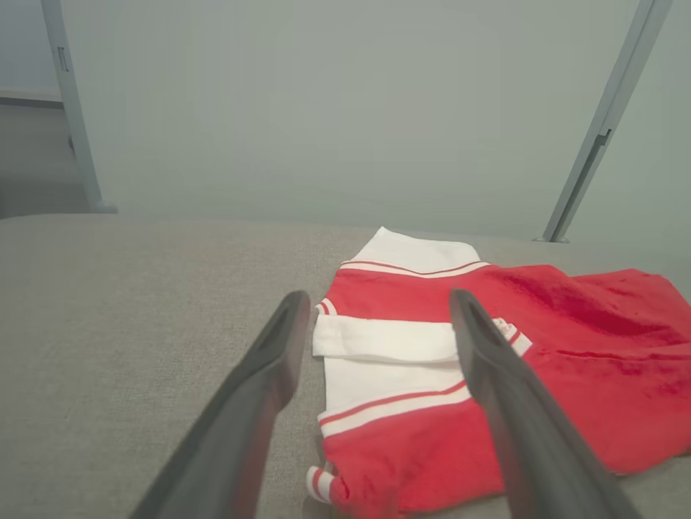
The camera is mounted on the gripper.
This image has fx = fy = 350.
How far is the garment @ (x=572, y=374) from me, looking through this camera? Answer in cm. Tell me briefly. Somewhere near 22.5 cm.
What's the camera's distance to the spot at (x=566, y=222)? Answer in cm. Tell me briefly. It's about 78.7 cm away.
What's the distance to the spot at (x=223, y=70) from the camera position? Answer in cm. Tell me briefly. Estimated at 60.1 cm.
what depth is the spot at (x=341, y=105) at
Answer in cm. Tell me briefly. Around 63.9 cm.
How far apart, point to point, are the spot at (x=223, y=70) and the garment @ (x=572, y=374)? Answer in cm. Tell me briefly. Roughly 64.2 cm in a straight line.
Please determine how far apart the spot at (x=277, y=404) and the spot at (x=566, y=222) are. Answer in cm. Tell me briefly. Around 89.7 cm, point to point.
